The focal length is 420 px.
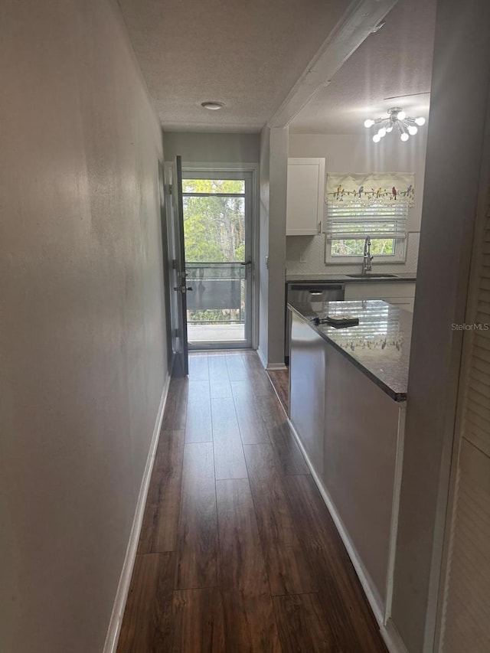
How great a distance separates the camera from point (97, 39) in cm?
149

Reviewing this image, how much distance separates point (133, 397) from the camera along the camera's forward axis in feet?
6.70

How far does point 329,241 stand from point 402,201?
3.13 ft

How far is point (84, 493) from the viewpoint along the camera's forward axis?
1.17 m

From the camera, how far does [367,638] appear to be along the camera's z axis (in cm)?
149

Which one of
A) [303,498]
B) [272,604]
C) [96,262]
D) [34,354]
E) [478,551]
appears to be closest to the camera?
[34,354]

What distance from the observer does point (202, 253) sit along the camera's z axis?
15.9 feet

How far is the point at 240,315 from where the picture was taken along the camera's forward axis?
5086mm

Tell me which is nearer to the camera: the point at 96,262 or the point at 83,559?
the point at 83,559

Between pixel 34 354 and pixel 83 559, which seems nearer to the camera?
pixel 34 354

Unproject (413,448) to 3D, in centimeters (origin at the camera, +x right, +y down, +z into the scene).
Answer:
(52, 37, 129)

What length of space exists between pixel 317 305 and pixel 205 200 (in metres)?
2.51

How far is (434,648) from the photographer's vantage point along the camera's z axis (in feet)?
4.01

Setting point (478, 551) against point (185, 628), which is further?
point (185, 628)

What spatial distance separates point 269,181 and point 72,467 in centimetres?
346

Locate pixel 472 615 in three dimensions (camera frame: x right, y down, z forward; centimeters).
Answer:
(57, 72, 106)

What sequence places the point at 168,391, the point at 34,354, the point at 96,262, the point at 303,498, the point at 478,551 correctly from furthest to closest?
the point at 168,391 → the point at 303,498 → the point at 96,262 → the point at 478,551 → the point at 34,354

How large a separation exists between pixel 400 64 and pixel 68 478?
291 cm

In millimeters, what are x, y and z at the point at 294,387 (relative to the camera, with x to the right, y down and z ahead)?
(340, 421, 2893)

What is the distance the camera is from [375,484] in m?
1.56

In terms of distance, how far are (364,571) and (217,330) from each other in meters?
3.63

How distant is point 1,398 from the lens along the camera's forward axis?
0.69m

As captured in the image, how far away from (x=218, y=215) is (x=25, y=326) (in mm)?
4190
